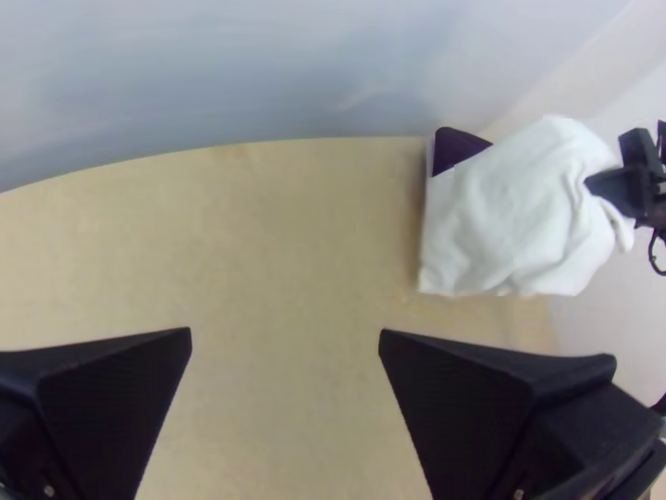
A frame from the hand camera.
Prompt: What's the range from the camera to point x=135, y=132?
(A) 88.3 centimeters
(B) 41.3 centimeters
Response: (B) 41.3 centimeters

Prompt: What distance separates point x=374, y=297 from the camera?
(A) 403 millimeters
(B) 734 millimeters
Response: (A) 403 millimeters

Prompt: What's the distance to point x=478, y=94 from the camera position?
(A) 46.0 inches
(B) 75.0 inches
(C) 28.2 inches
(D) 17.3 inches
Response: (C) 28.2 inches

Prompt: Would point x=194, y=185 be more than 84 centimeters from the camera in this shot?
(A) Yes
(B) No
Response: (B) No

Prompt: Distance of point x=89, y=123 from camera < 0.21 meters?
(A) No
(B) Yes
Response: (A) No

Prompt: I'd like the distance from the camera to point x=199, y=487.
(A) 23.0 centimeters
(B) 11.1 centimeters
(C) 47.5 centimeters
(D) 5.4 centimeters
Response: (A) 23.0 centimeters

